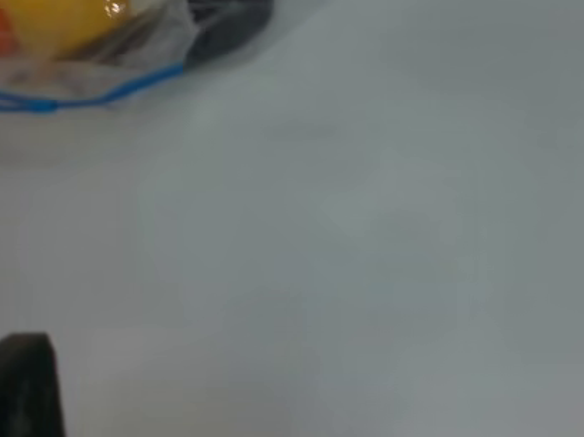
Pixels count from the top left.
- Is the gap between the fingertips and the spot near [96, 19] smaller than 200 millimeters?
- No
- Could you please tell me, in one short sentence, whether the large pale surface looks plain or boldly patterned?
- The large pale surface looks plain, with only soft, blurry variations in shade.
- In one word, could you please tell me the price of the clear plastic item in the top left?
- Unknown
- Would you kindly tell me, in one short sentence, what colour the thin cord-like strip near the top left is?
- The thin cord-like strip is blue.
